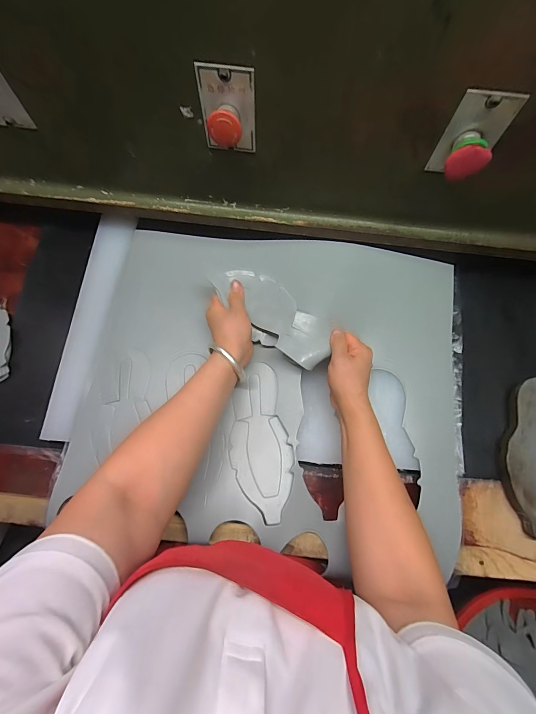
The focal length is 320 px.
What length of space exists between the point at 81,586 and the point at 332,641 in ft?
0.549

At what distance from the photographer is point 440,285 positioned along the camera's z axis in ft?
1.716

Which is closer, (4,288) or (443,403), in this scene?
(443,403)

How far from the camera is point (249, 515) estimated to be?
0.403 m

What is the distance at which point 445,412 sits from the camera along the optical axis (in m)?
0.471

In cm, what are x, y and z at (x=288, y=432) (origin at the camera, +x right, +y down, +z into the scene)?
(2.8, 10.2, 43.4)

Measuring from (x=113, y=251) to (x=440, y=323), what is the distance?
54.6cm

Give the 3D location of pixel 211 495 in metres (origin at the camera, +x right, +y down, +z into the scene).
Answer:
(-0.072, 0.179, 0.415)

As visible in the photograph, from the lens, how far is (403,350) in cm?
52.9

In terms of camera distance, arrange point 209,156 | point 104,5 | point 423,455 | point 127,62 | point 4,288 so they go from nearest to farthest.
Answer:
point 104,5, point 127,62, point 209,156, point 423,455, point 4,288

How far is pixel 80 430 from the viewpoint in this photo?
44.9 cm

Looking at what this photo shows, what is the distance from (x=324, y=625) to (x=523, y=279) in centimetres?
59.6

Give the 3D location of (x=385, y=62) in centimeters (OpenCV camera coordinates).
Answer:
(10.9, -27.4, 29.8)

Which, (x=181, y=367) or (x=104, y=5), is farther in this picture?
(x=181, y=367)

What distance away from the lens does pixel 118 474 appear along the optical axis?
0.300 m

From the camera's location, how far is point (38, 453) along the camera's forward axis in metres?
0.464

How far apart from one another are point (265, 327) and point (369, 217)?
9.16 inches

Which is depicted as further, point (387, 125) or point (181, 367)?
point (181, 367)

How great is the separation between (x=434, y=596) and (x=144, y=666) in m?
0.268

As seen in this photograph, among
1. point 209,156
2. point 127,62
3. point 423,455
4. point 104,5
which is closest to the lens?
point 104,5

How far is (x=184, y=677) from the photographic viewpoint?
0.169 meters

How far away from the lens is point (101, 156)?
442mm

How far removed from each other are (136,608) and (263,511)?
8.94 inches
